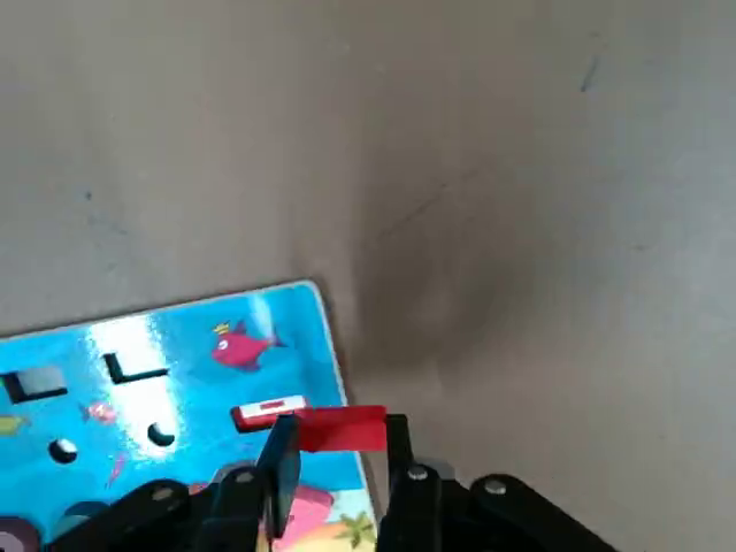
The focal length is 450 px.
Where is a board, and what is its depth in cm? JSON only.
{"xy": [121, 403], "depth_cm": 18.8}
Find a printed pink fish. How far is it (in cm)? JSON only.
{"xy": [98, 411], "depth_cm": 18.9}
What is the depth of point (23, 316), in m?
0.18
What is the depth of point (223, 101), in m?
0.16
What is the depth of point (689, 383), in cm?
19.0
